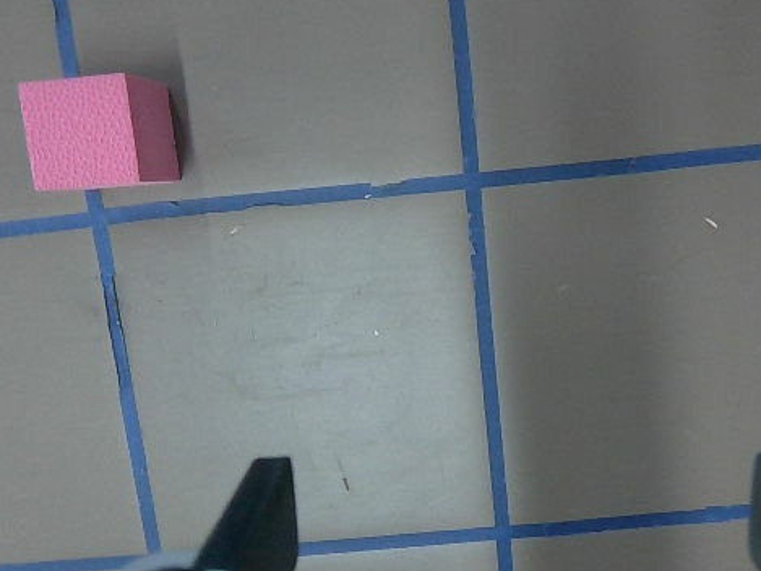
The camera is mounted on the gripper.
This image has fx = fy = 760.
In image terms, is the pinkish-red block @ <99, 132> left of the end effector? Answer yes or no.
Yes
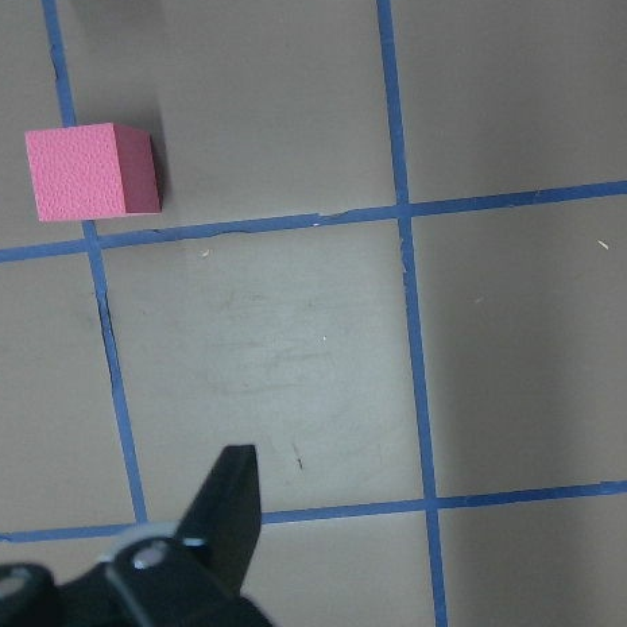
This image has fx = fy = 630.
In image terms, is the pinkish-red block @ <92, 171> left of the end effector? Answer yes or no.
Yes
